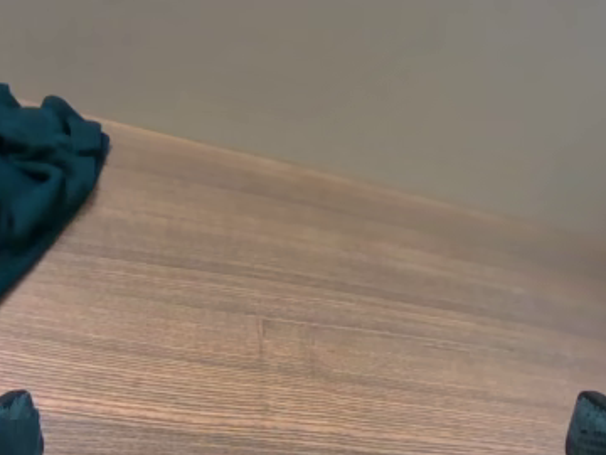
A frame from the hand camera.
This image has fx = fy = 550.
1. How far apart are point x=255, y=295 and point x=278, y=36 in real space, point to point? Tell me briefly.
Estimated: 0.284 m.
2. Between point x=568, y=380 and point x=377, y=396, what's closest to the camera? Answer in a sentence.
That's point x=377, y=396.
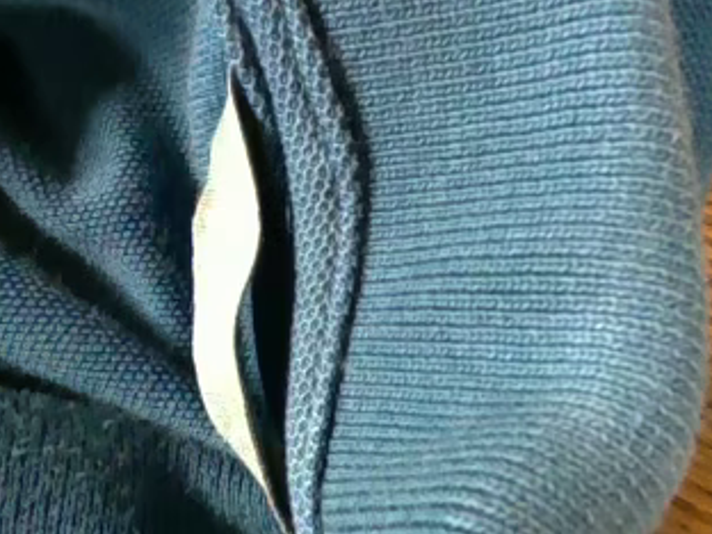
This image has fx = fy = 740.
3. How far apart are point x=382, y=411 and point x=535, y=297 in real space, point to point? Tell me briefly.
Estimated: 0.023 m.
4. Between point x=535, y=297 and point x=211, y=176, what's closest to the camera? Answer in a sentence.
That's point x=535, y=297.
